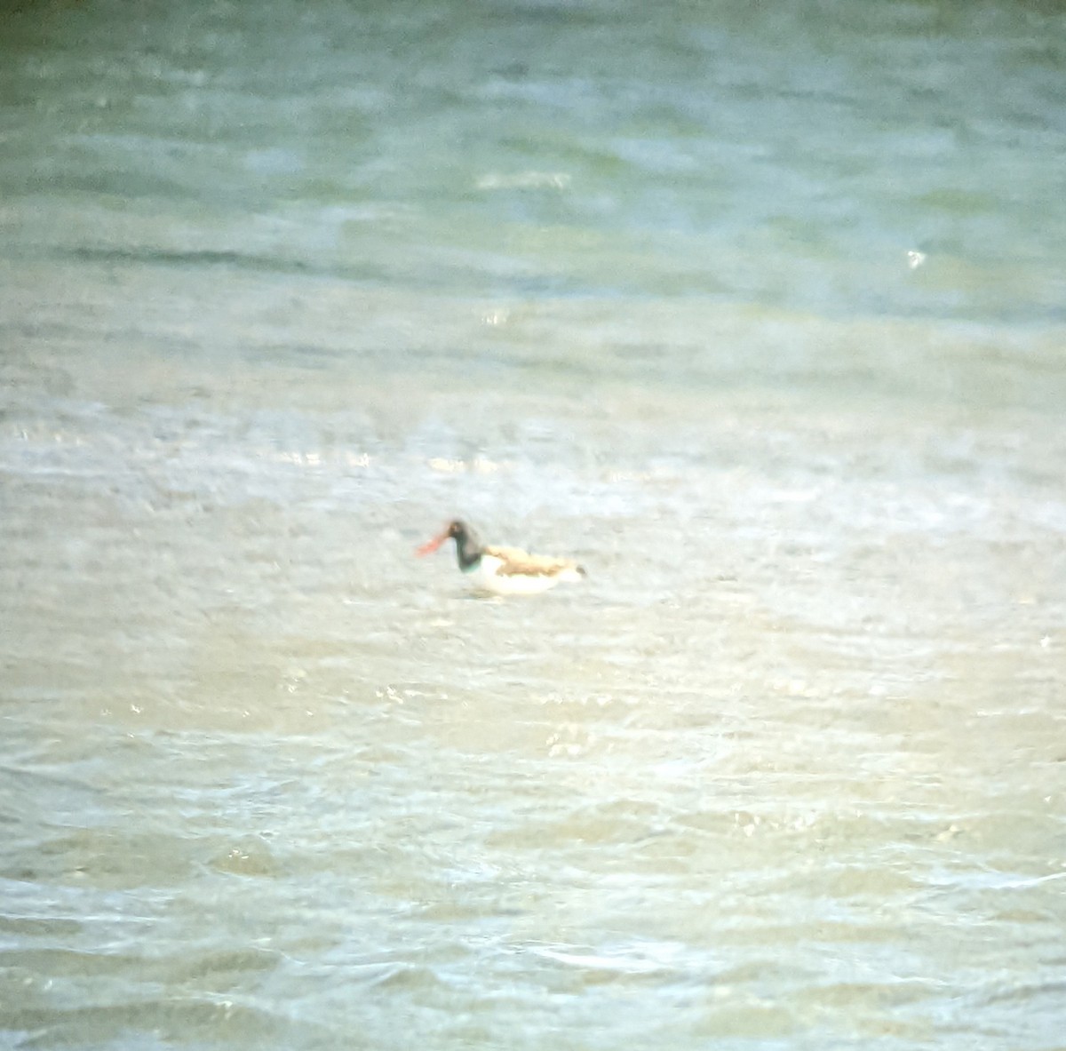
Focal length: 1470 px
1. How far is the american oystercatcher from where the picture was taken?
12 feet, roughly.
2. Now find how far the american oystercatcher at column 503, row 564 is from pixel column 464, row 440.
1 foot or so.
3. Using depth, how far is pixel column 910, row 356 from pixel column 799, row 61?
Around 3 feet.
